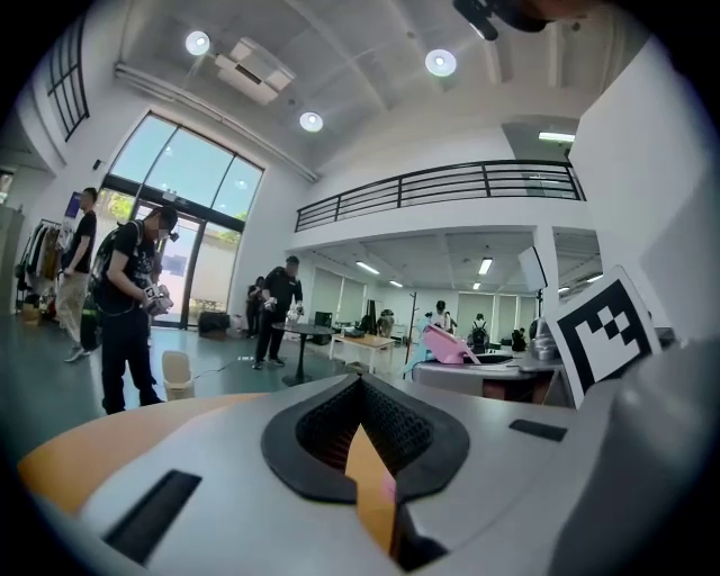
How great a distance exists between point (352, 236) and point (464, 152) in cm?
245.9

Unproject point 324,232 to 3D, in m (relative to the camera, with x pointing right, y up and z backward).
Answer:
(-0.703, 1.186, -3.359)

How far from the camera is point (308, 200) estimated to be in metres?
4.170

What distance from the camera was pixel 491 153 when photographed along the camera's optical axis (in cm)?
188.9

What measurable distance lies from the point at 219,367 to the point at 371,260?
394.5 centimetres

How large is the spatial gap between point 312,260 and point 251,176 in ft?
8.947

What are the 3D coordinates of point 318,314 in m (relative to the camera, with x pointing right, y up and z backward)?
(-1.161, -0.711, -4.859)

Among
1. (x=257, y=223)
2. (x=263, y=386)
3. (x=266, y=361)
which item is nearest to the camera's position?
(x=263, y=386)

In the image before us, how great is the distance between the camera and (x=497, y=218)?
1.699 m

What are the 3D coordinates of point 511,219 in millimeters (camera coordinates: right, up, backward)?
(1879, 868, -1604)

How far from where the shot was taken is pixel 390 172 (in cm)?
286.8

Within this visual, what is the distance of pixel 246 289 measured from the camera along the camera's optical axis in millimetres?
3342

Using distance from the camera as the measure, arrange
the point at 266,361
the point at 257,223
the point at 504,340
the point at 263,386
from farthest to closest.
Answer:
the point at 504,340, the point at 257,223, the point at 266,361, the point at 263,386

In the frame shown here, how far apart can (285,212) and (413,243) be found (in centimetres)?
319.2

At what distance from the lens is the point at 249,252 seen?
3331mm

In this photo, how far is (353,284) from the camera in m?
6.486

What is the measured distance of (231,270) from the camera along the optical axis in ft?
10.608

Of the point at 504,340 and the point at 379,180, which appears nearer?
the point at 379,180

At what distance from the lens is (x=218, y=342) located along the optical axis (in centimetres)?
250.3

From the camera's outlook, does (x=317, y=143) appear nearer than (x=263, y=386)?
No

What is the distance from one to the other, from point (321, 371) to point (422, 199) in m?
3.221

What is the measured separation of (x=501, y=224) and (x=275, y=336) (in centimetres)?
348.8
